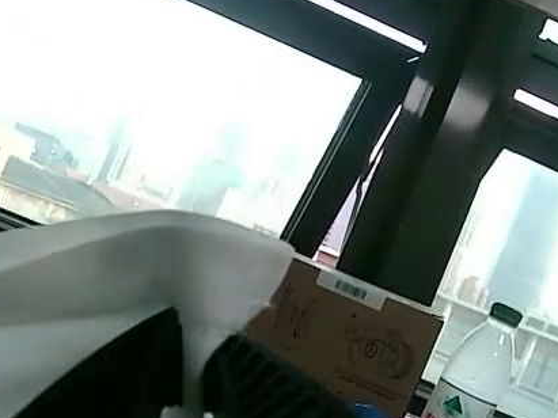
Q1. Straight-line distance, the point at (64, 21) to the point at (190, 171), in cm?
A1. 30.9 centimeters

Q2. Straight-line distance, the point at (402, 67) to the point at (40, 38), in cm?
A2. 57.0 centimeters

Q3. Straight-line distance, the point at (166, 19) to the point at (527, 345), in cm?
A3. 77.6 centimeters

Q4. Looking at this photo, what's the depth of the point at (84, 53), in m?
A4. 0.970 meters

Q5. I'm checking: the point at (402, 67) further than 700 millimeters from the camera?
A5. yes

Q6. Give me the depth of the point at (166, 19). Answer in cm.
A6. 98.0 centimeters

